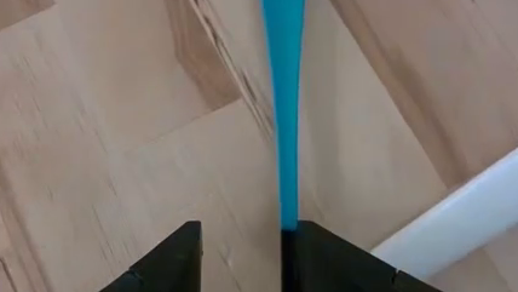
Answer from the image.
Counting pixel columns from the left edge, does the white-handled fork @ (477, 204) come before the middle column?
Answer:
No
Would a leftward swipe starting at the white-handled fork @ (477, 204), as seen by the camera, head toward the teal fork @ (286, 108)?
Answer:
Yes
